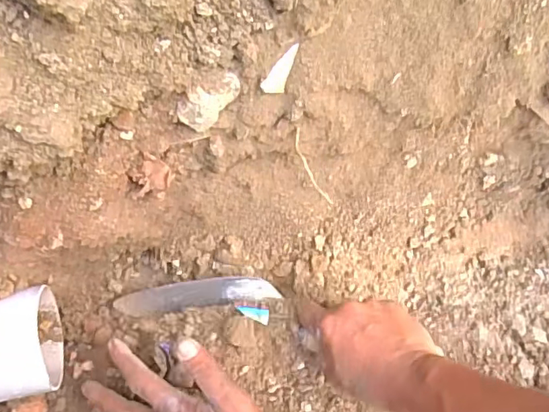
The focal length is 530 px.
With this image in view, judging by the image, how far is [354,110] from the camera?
1.418ft

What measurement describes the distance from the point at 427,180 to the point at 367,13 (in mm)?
217

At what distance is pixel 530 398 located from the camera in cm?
33.1

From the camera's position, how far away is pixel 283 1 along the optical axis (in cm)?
31.7

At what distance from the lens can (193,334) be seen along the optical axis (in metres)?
0.490

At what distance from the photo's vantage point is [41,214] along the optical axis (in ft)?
1.216

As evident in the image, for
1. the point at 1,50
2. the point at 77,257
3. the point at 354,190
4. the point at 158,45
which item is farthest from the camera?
the point at 354,190

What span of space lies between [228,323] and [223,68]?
241 millimetres

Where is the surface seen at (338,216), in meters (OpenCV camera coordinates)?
(0.065, 0.011, 0.543)

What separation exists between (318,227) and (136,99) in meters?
0.263

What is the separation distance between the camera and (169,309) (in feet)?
1.672

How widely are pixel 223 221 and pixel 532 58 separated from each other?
29.8cm

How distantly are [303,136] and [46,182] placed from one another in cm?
19.9

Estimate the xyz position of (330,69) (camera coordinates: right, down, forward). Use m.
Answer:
(0.040, -0.098, 0.384)

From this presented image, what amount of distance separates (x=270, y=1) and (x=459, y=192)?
32.4 centimetres

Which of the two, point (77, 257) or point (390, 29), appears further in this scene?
point (77, 257)

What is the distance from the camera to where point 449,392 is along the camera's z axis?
383 millimetres

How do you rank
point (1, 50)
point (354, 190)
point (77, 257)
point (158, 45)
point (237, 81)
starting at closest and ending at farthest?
point (1, 50), point (158, 45), point (237, 81), point (77, 257), point (354, 190)

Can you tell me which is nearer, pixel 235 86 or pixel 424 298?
pixel 235 86

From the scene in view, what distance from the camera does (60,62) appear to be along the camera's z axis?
0.927 ft

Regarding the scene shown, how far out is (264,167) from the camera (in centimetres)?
47.2

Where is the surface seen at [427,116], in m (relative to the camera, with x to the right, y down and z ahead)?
(0.131, -0.076, 0.458)
